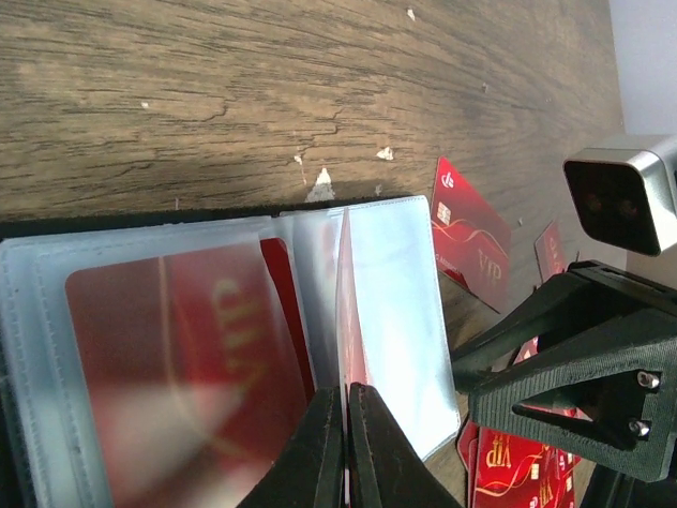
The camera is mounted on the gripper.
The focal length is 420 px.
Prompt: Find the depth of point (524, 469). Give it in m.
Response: Depth: 0.232 metres.

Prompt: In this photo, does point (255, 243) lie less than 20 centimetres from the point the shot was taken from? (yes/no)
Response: Yes.

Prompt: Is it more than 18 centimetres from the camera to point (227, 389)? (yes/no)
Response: No.

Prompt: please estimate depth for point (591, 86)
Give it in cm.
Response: About 45.4 centimetres from the camera.

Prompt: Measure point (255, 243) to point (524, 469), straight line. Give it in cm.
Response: Somewhere around 21.7 centimetres.

